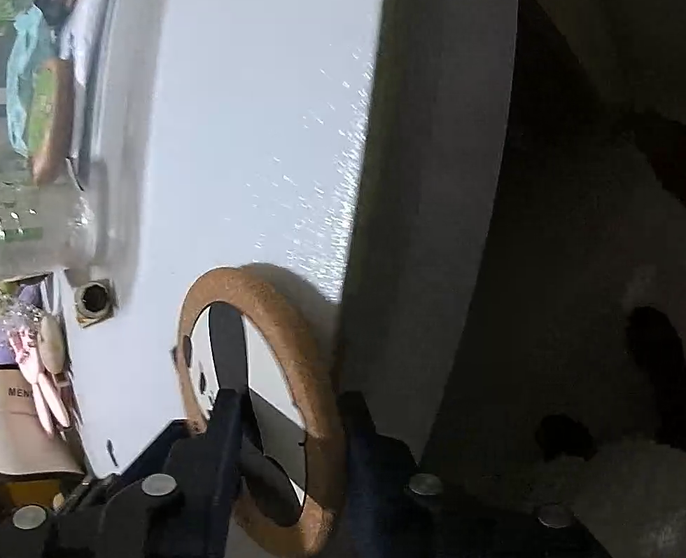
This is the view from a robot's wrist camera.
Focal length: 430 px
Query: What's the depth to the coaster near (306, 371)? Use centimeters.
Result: Maybe 10.0 centimeters.
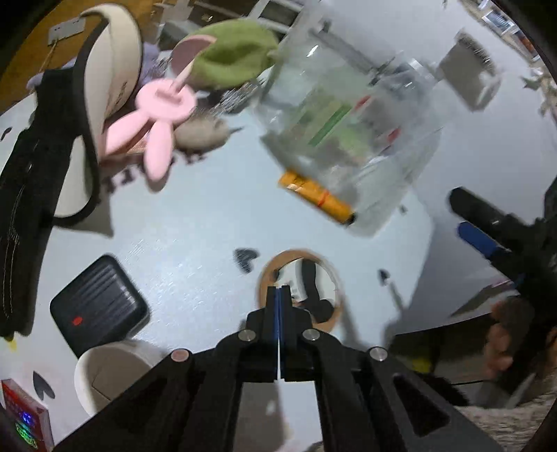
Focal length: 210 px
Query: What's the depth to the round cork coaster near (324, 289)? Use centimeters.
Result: Maybe 22.5 centimeters.
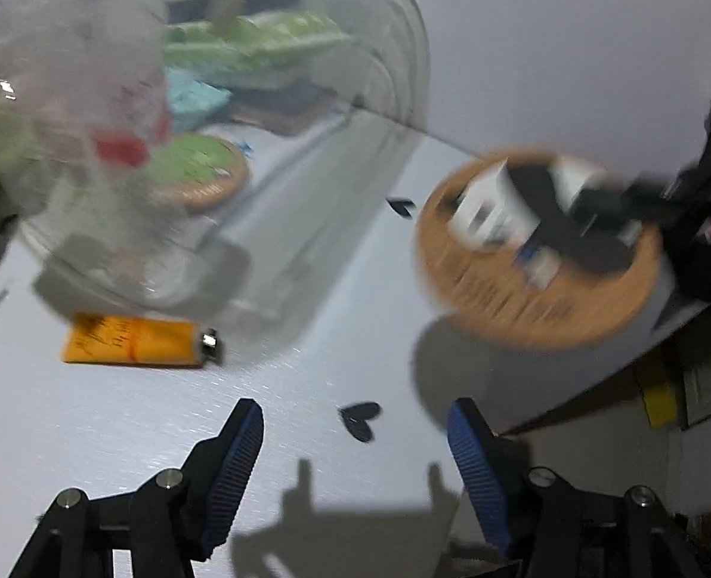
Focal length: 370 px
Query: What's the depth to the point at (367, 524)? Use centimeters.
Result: Maybe 17.3 centimeters.
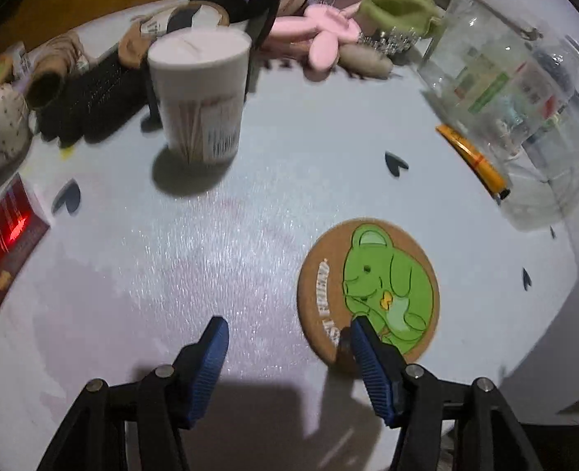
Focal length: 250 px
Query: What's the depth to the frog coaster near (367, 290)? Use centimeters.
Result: Maybe 13.4 centimeters.
